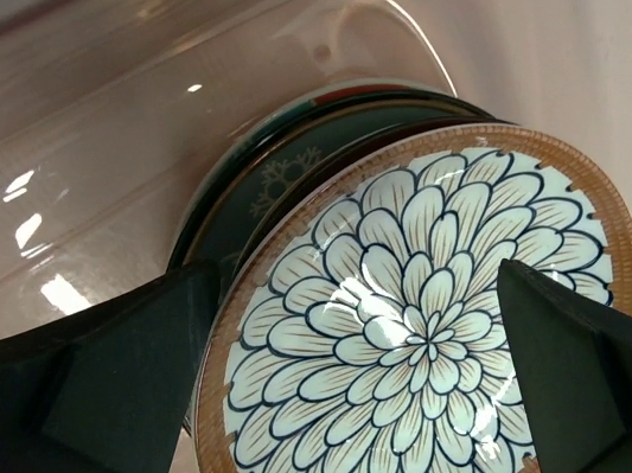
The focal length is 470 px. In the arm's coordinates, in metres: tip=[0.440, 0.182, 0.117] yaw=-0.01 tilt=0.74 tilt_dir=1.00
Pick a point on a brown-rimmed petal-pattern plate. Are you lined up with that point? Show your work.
Brown-rimmed petal-pattern plate: pixel (432, 318)
Where the gripper would land if lowered straight down: (331, 246)
Offset right in the image ≈ 0.047 m
Offset up in the image ≈ -0.044 m
Image right, in the arm's axes = (cos(yaw), sin(yaw)) = (cos(-0.01), sin(-0.01)) = (1.000, -0.010)
Image up, in the arm's axes = (-sin(yaw), cos(yaw)) = (0.010, 1.000)
Move = offset right · image right + offset up · image up = 0.047 · (1.000, -0.010) + (-0.044) · (0.010, 1.000) = (0.047, -0.044) m
New position = tip + move = (0.440, 0.182) + (0.047, -0.044) = (0.487, 0.138) m
Length of the move = √(0.047² + (-0.044)²) = 0.064 m
Lined up (within 0.02 m)? 0.064 ≥ 0.02, so no
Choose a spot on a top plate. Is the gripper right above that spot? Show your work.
Top plate: pixel (358, 288)
Where the gripper would land if lowered straight down: (331, 246)
Offset right in the image ≈ 0.012 m
Offset up in the image ≈ -0.021 m
Image right, in the arm's axes = (cos(yaw), sin(yaw)) = (cos(-0.01), sin(-0.01)) = (1.000, -0.010)
Image up, in the arm's axes = (-sin(yaw), cos(yaw)) = (0.010, 1.000)
Move = offset right · image right + offset up · image up = 0.012 · (1.000, -0.010) + (-0.021) · (0.010, 1.000) = (0.012, -0.021) m
New position = tip + move = (0.440, 0.182) + (0.012, -0.021) = (0.452, 0.161) m
Length of the move = √(0.012² + (-0.021)²) = 0.024 m
Lined up (within 0.02 m)? 0.024 ≥ 0.02, so no
